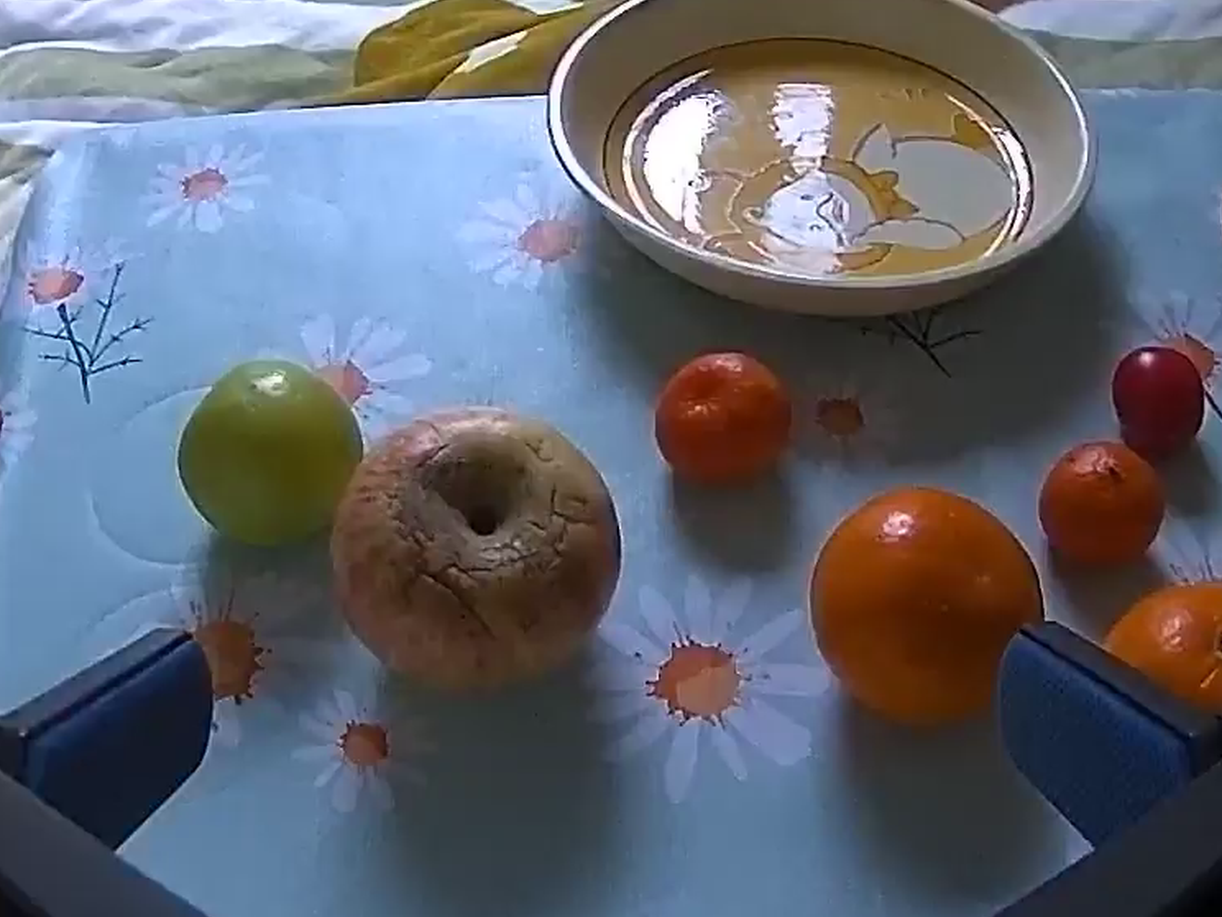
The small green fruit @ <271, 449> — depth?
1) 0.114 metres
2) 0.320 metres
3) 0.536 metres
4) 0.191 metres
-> 2) 0.320 metres
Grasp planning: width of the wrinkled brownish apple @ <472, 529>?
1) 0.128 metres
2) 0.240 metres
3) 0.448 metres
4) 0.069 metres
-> 4) 0.069 metres
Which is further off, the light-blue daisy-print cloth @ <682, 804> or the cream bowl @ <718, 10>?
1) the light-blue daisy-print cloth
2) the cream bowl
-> 2) the cream bowl
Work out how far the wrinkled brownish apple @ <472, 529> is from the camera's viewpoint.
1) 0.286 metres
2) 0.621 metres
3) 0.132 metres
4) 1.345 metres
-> 1) 0.286 metres
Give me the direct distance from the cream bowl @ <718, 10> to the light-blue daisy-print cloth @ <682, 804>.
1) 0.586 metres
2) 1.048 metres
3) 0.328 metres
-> 3) 0.328 metres
